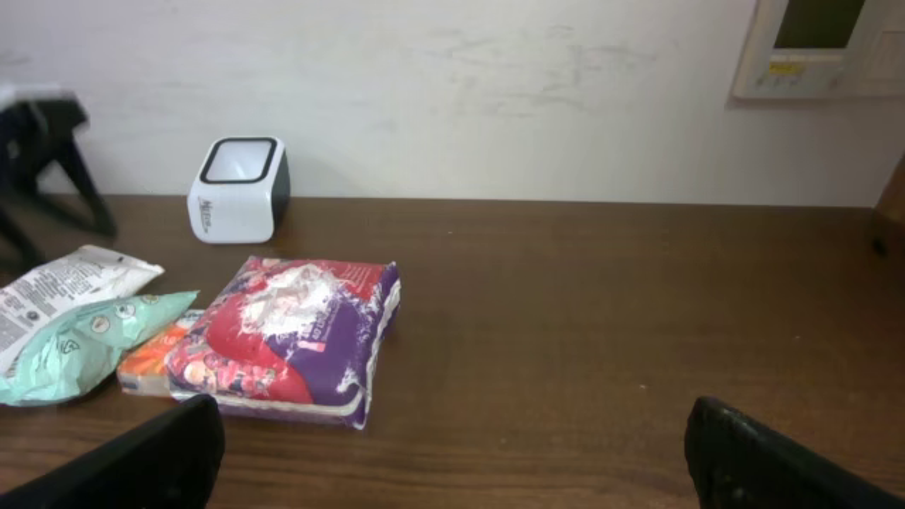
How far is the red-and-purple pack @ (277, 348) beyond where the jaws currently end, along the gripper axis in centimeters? 15.4
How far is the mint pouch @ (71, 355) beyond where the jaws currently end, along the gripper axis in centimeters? 16.0
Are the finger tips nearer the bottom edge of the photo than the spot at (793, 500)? no
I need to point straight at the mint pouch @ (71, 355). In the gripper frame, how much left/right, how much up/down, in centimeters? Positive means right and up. (-23.9, -10.7)
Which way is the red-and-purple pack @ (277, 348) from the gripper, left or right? left
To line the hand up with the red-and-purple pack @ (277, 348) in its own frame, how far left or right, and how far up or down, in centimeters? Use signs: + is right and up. (-10.4, -9.6)
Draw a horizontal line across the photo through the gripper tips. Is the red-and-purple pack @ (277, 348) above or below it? above
